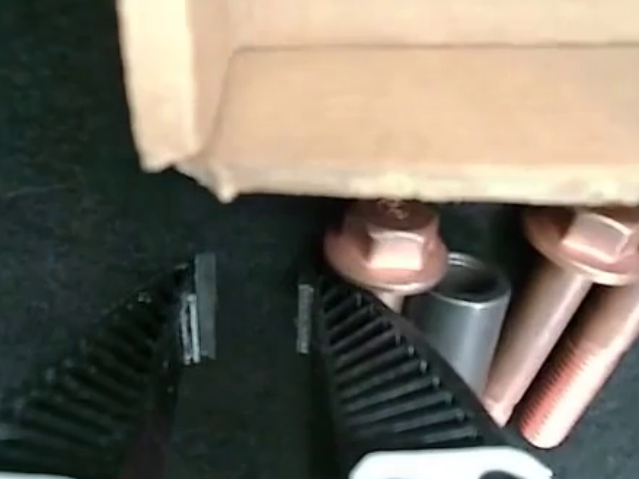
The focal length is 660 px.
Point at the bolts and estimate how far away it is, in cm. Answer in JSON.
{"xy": [398, 245], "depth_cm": 10.7}
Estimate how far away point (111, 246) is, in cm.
13.3
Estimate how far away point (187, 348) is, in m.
0.12
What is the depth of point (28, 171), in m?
0.13
